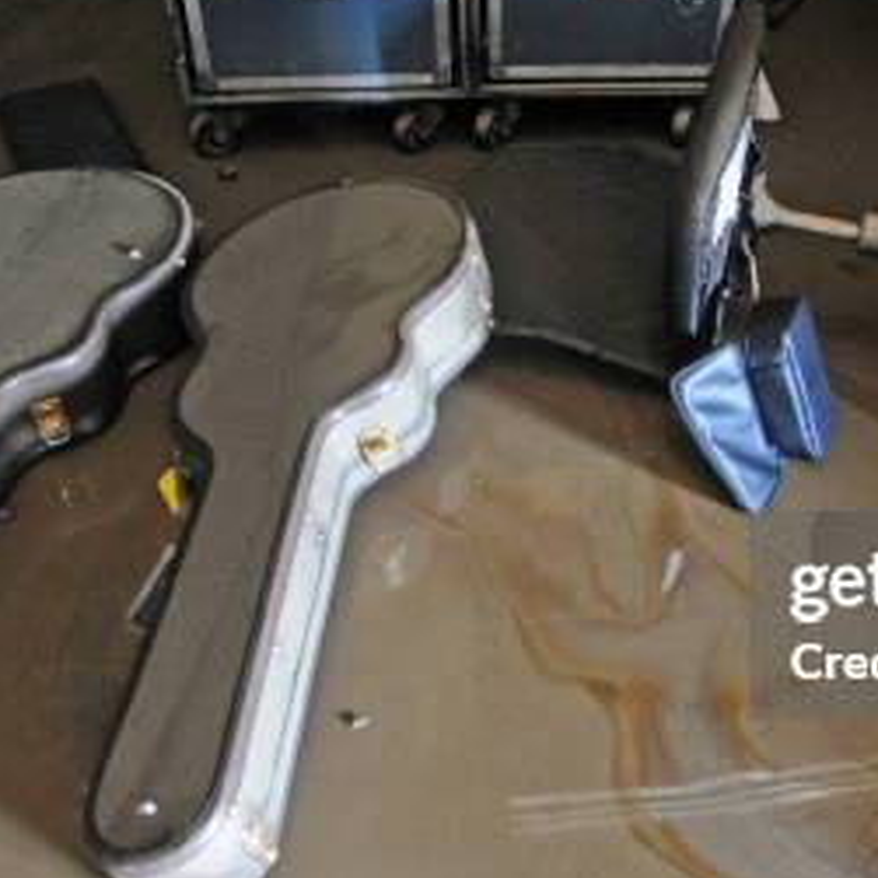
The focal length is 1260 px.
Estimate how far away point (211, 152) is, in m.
2.280
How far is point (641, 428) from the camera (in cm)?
181.6
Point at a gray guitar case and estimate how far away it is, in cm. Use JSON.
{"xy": [278, 519], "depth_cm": 147.2}
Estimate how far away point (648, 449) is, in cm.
178.9
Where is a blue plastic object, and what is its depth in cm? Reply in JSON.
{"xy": [729, 425], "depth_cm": 169.0}
